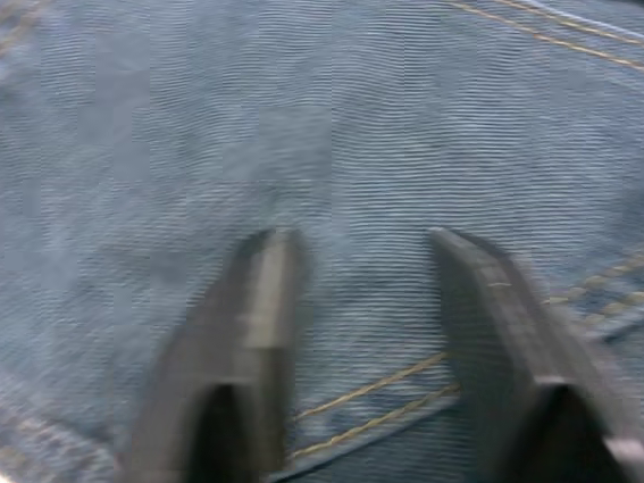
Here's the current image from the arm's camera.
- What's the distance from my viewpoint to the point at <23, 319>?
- Around 9.5 centimeters
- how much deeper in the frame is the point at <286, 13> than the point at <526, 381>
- Around 6.0 centimeters
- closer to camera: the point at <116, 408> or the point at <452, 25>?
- The point at <116, 408>
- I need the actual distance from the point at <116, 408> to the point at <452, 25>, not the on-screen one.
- Around 11.8 centimeters
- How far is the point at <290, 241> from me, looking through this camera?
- Around 8.8 centimeters
